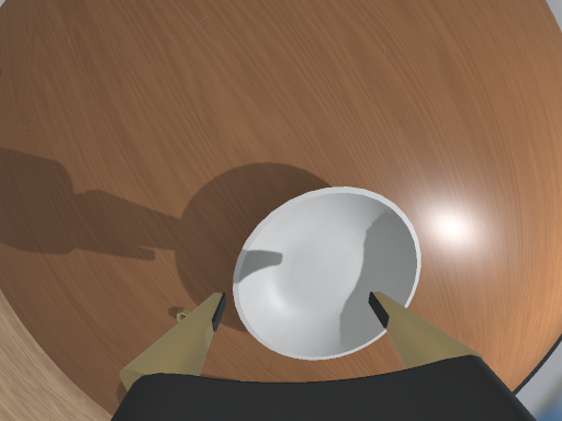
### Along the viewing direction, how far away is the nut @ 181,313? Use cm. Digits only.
14.5

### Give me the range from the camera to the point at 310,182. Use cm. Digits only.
14.0

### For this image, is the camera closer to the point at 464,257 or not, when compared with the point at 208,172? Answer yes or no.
No.

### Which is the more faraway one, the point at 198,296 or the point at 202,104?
point at 198,296

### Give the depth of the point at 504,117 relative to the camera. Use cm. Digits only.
14.2

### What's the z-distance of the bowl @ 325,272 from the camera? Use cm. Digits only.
14.8

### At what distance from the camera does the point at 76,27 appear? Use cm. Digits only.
10.1

